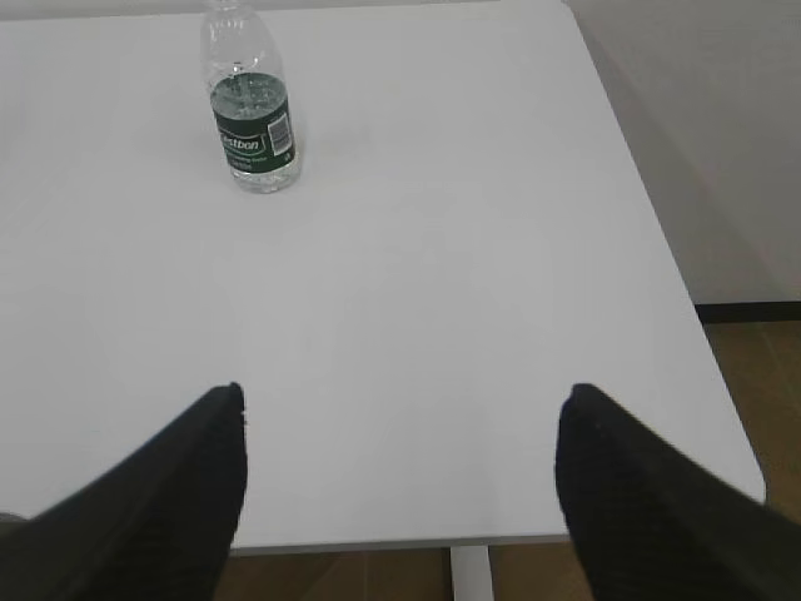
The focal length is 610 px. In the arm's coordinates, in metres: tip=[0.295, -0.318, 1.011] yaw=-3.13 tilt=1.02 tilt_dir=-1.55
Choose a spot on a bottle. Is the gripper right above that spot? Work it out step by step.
Bottle: pixel (245, 87)
Where the gripper would land: (396, 587)
Offset right in the image ≈ -0.105 m
Offset up in the image ≈ 0.321 m
Image right, in the arm's axes = (cos(yaw), sin(yaw)) = (cos(-3.13), sin(-3.13)) = (-1.000, -0.012)
Image up, in the arm's axes = (-sin(yaw), cos(yaw)) = (0.012, -1.000)
Move = offset right × image right + offset up × image up = -0.105 × (-1.000, -0.012) + 0.321 × (0.012, -1.000) = (0.109, -0.320) m
Goal = tip + move = (0.295, -0.318) + (0.109, -0.320) = (0.404, -0.638) m
Length of the move = √(0.109² + (-0.320)²) = 0.338 m
Lined up (within 0.02 m)? 0.338 ≥ 0.02, so no
